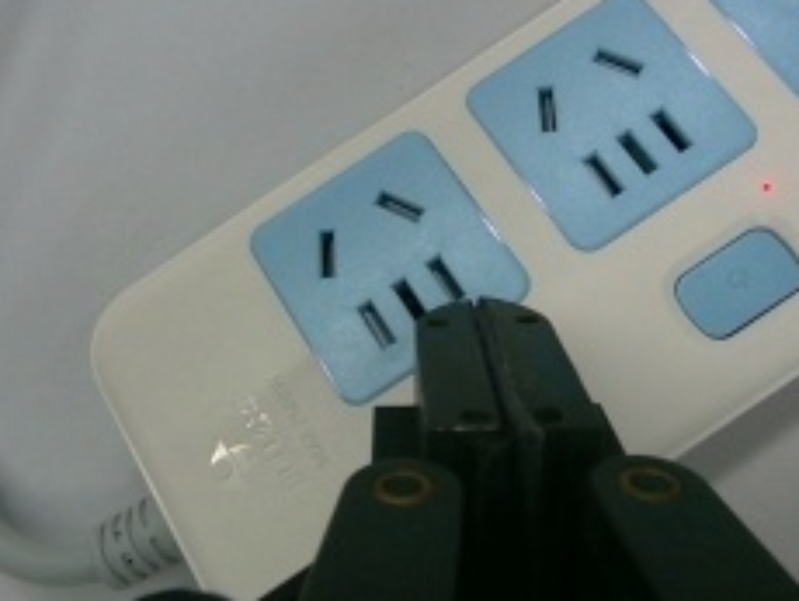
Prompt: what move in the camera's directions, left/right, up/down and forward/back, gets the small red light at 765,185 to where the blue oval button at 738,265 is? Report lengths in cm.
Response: 0.5 to the left / 1.2 down / 0.2 back

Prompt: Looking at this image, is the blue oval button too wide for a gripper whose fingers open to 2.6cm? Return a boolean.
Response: false

